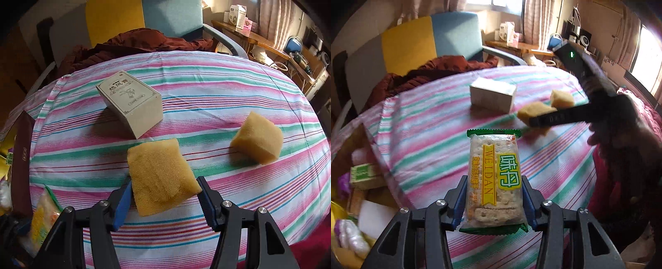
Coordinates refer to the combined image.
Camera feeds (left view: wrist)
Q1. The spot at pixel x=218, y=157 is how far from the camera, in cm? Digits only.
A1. 15.4

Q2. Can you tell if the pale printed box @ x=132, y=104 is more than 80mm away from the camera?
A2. yes

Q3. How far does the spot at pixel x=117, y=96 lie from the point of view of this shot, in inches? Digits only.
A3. 5.6

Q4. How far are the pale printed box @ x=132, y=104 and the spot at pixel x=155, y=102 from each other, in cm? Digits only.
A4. 2.7

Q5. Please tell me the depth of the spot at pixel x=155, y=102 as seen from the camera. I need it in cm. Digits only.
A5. 14.3

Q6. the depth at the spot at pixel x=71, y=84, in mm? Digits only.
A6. 249

